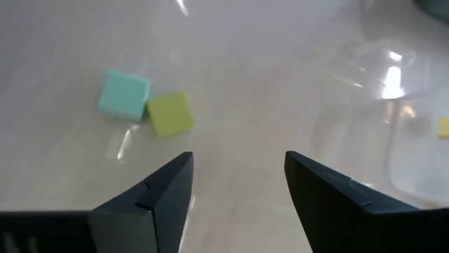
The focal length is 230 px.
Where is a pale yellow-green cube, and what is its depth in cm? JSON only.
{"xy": [170, 114], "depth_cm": 18.8}
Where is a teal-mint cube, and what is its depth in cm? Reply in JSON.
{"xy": [124, 94], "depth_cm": 17.0}
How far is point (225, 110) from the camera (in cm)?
21.8
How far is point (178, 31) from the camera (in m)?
0.213
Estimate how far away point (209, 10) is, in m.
0.225
